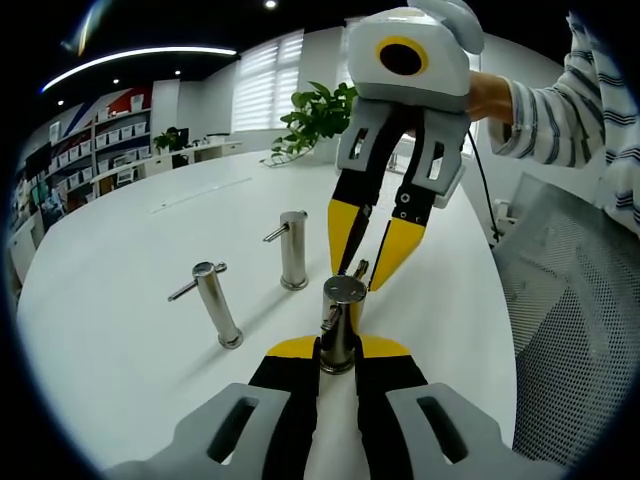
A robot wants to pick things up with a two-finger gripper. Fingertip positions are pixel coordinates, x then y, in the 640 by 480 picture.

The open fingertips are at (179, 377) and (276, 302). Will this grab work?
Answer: No

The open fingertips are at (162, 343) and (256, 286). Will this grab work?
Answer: Yes

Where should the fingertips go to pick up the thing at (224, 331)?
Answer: [[181, 360], [241, 278]]

